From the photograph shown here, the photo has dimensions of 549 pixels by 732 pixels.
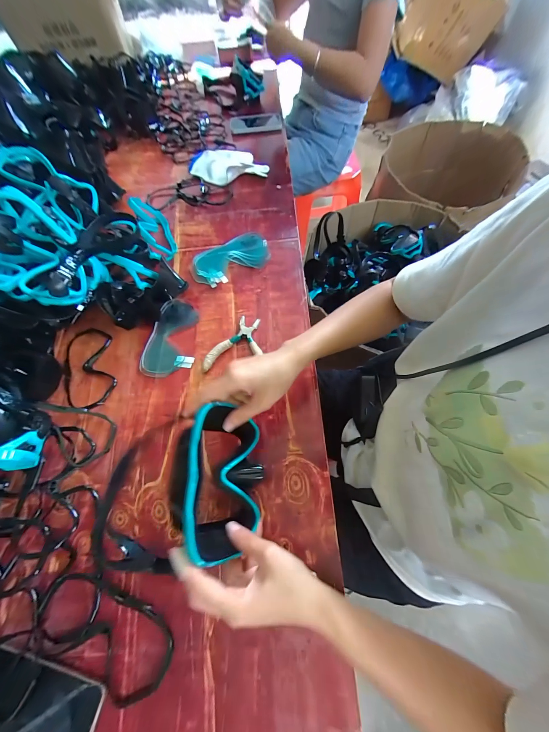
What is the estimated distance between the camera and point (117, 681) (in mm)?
280

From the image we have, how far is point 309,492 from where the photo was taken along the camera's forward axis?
1.149ft

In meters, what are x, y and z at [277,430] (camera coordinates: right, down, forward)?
(0.004, 0.098, 0.391)

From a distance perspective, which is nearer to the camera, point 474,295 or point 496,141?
point 474,295

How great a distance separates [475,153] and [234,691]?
5.705 feet

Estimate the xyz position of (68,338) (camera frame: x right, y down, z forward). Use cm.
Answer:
(-38.7, -5.1, 48.3)

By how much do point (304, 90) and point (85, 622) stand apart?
4.422ft

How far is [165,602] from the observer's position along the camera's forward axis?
0.307 metres

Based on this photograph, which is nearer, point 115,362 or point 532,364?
point 532,364

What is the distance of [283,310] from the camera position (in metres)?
0.489

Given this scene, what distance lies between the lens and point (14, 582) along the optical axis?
12.65 inches

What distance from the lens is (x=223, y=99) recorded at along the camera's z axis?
0.882 metres

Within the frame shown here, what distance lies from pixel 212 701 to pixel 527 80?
2.765m

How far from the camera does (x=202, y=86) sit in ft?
2.990

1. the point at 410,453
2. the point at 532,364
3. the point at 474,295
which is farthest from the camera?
the point at 410,453

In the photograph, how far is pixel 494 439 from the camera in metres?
0.195

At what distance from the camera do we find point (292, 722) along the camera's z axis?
26.2 cm

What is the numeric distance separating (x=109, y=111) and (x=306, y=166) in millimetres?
669

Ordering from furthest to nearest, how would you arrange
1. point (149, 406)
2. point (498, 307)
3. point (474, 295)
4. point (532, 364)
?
point (149, 406) → point (474, 295) → point (498, 307) → point (532, 364)

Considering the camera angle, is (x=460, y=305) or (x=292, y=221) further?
(x=292, y=221)

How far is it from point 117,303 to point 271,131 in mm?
720

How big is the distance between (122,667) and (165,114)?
1.321m

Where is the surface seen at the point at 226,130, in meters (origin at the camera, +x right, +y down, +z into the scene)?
(-0.144, -0.708, 0.770)
